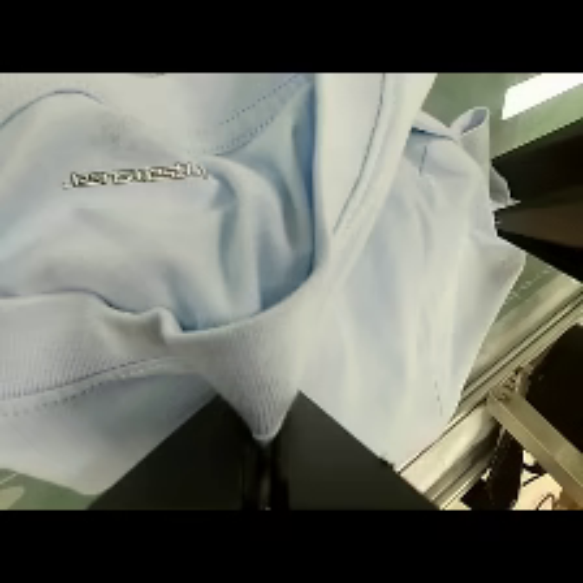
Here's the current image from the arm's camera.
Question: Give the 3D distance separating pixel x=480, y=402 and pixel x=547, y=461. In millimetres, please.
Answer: 74 millimetres

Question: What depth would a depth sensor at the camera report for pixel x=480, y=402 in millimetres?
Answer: 543 millimetres

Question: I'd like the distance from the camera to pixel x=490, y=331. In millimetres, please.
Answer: 520 millimetres

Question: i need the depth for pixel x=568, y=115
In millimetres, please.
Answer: 450 millimetres

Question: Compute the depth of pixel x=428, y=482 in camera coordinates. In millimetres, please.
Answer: 567 millimetres

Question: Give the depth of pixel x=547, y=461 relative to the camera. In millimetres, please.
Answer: 491 millimetres

